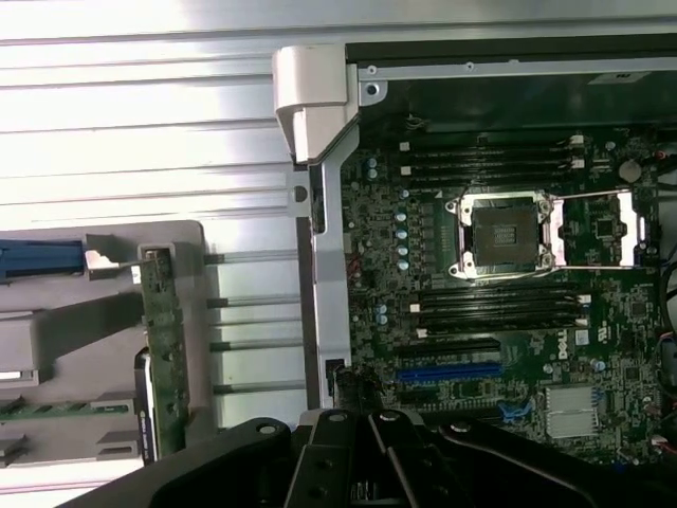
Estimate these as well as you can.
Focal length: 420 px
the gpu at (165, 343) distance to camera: 31 cm
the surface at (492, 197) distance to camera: 36 cm
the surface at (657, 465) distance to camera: 38 cm
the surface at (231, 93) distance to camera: 37 cm
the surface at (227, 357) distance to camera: 38 cm
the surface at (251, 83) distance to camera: 37 cm
